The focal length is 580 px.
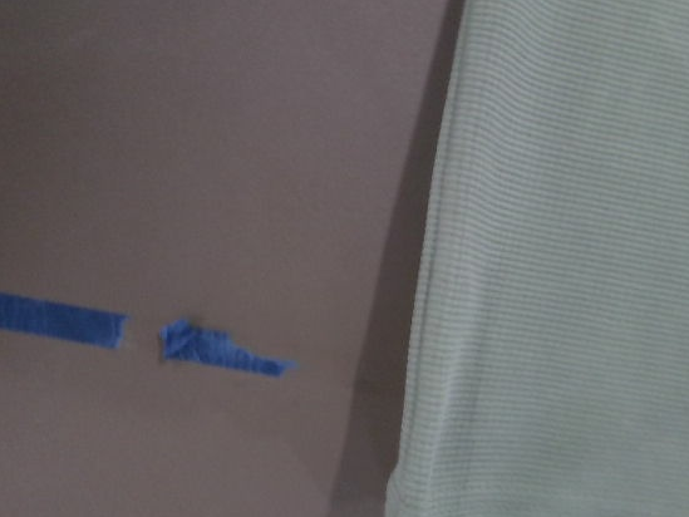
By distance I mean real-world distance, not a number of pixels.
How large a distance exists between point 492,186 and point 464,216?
0.01 metres

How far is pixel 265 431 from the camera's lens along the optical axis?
171 millimetres

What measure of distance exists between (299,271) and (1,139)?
0.09 metres

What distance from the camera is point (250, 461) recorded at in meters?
0.17

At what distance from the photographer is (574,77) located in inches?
6.70

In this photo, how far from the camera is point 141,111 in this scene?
0.534 feet

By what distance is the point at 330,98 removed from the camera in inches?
6.52

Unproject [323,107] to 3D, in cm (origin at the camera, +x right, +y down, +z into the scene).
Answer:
(-0.6, -4.3, 16.6)

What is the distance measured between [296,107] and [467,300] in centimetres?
7.4

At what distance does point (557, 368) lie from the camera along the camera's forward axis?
0.18 meters

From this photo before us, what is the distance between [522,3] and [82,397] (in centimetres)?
16.8

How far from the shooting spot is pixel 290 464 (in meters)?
0.17

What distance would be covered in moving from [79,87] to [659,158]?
16.8 cm

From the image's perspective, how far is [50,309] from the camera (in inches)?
6.48

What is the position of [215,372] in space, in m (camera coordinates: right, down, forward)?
(-0.037, 0.033, 0.169)

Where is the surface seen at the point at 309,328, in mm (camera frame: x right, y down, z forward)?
(-10, 20, 170)

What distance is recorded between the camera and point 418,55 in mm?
166

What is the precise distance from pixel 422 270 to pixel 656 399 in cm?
8.6
